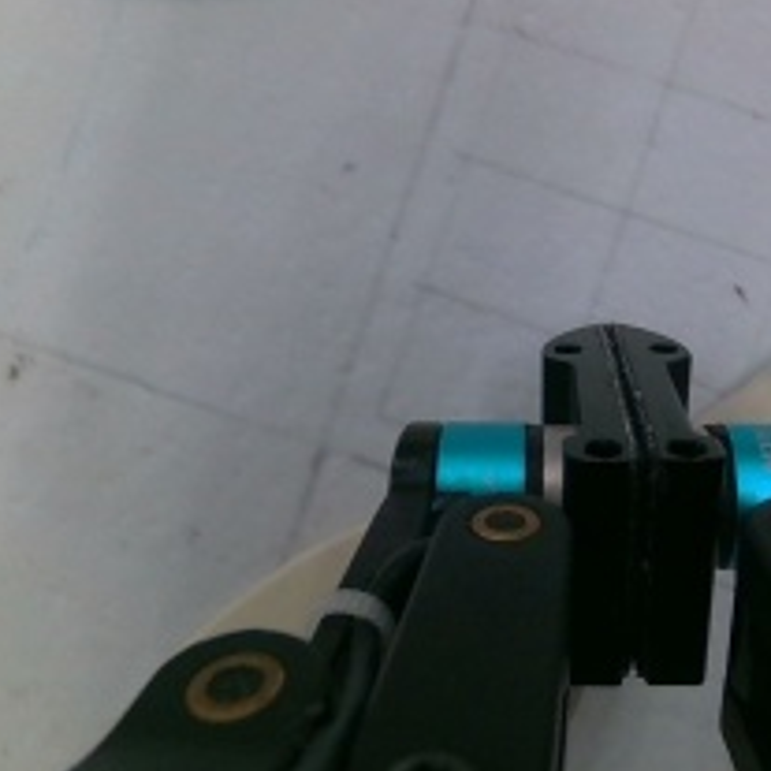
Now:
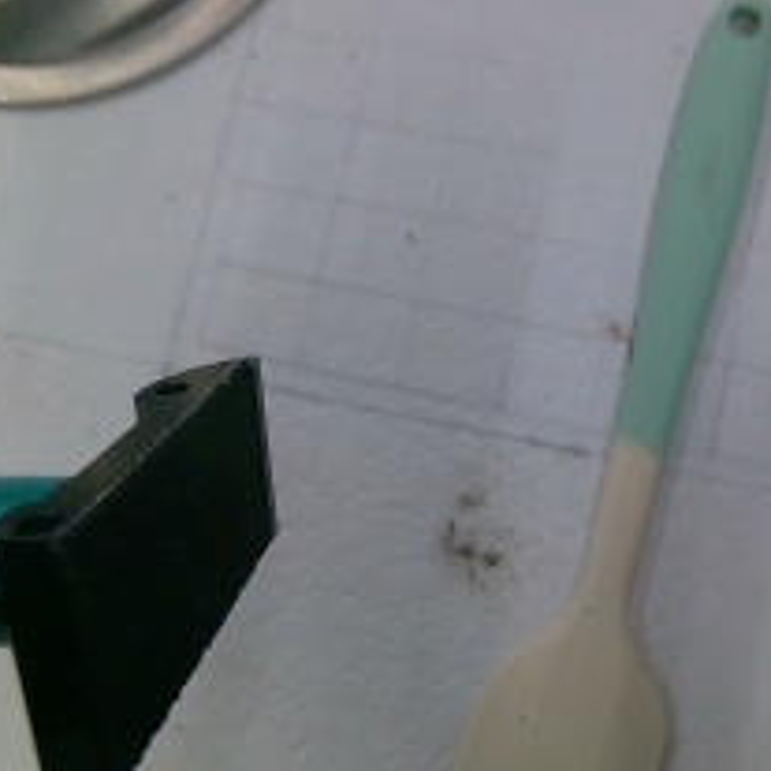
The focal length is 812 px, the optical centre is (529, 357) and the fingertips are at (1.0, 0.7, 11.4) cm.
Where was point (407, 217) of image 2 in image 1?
[738, 258]
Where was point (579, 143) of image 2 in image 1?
out of view
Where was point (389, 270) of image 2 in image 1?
[700, 340]
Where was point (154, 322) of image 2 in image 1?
[307, 370]
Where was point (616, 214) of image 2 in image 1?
out of view
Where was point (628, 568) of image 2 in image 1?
out of view
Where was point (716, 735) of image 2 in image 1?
out of view
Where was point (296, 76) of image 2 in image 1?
out of view
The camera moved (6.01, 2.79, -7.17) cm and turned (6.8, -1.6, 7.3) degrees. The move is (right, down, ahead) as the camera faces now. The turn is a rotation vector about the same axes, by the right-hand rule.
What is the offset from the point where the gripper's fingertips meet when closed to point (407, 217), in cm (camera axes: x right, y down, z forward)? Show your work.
Match in image 1: (738, 258)
Lens distortion: small
Without the rotation = (738, 258) rotated by (-6.8, 1.6, -7.3) degrees = (752, 327)
Disparity in x = 752 - 407 = 345 px
Pixels from centre = 752 - 529 = 223 px
Depth = (focal length · move right - pixels from centre · move ahead) / disparity = (812 · 6.01 - 223 · (-7.17)) / 345 = (4880.12 - (-1598.91)) / 345 = 6479.03 / 345 = 18.8 cm
Right of the camera = (x - centre x) · depth / focal length = (407 - 529) · 18.8 / 812 = -2.8 cm
Down from the camera = (y - centre y) · depth / focal length = (217 - 357) · 18.8 / 812 = -3.2 cm
Offset = (right, down, depth) - fingertips = (-2.8, -3.2, 18.8) - (1.0, 0.7, 11.4) = (-3.8, -3.9, 7.4) cm
Would the fingertips close on that exact spot? no
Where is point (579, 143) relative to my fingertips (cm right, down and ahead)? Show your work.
Match in image 1: out of view, so can't triangulate
Depth ≈ 18.6 cm
Right of the camera = (x - centre x) · depth / focal length = (579 - 529) · 18.6 / 812 = 1.1 cm
Down from the camera = (y - centre y) · depth / focal length = (143 - 357) · 18.6 / 812 = -4.9 cm
Offset = (right, down, depth) - fingertips = (1.1, -4.9, 18.6) - (1.0, 0.7, 11.4) = (0.1, -5.6, 7.2) cm
Would the fingertips close on that exact spot? no
